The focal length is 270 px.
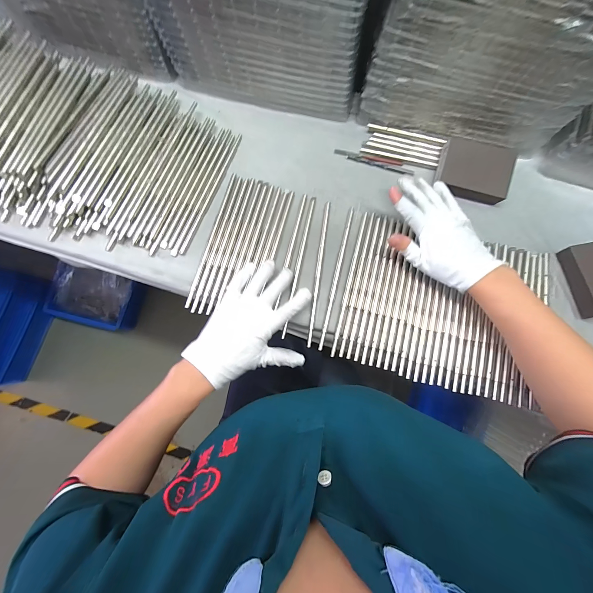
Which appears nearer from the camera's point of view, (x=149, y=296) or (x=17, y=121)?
(x=17, y=121)

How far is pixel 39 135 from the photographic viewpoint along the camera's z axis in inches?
14.89

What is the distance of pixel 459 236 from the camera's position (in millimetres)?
334

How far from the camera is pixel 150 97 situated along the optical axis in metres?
0.410

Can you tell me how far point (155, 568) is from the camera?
0.165 meters

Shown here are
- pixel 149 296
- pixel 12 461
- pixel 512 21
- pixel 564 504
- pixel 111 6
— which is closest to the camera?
pixel 564 504

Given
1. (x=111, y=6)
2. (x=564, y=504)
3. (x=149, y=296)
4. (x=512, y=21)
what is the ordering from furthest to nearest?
(x=149, y=296)
(x=111, y=6)
(x=512, y=21)
(x=564, y=504)

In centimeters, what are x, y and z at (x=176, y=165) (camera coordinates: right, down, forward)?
(-18.0, -19.6, 40.0)

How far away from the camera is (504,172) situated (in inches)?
15.15

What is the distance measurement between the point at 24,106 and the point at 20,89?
0.021 meters

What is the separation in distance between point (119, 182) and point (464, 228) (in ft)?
1.560

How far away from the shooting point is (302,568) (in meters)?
0.149

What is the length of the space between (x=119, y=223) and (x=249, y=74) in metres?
0.292

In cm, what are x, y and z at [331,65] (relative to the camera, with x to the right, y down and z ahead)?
(4.7, -31.0, 35.9)

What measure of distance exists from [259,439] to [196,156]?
0.400m

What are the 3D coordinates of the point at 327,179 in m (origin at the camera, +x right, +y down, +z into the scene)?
(0.047, -0.178, 0.408)

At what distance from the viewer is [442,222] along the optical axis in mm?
342

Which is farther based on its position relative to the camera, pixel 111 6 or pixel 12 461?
pixel 12 461

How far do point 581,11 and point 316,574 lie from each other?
51.7 centimetres

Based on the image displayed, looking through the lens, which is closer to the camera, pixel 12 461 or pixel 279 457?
pixel 279 457

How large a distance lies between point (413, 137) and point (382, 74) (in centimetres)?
10.5

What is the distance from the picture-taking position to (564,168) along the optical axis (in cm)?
39.6

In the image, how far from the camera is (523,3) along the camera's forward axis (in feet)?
0.874
